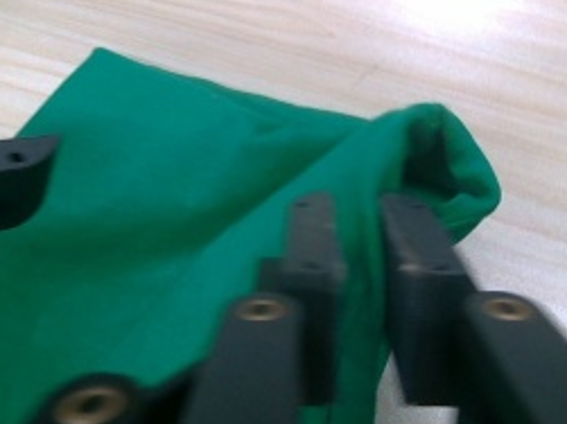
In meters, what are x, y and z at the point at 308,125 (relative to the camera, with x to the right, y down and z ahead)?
(0.009, -0.031, 0.175)

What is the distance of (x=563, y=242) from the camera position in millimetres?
159

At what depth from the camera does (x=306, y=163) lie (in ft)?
0.55

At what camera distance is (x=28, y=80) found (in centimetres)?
22.5

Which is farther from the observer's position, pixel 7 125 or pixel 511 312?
pixel 7 125

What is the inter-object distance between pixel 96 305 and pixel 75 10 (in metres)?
0.15

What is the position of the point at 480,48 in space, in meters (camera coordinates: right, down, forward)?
(0.080, -0.066, 0.193)

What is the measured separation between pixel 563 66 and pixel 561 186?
0.171 feet

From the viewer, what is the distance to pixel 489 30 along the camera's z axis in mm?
195

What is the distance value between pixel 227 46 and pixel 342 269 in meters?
0.16

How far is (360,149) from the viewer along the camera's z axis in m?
0.14

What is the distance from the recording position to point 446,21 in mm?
200

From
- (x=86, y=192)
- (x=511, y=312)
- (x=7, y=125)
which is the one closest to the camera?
(x=511, y=312)

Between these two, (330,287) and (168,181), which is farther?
(168,181)

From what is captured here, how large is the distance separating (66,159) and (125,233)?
0.143 feet

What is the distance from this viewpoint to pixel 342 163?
0.453ft

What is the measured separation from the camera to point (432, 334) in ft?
0.25

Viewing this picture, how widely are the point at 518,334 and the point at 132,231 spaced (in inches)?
5.43

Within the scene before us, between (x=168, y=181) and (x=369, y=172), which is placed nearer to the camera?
(x=369, y=172)

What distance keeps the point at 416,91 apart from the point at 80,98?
13.6 centimetres

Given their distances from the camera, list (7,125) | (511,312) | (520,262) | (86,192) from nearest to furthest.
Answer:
(511,312) → (520,262) → (86,192) → (7,125)

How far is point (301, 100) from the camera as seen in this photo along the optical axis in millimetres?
197

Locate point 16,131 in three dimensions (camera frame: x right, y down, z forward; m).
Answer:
(-0.114, -0.034, 0.215)
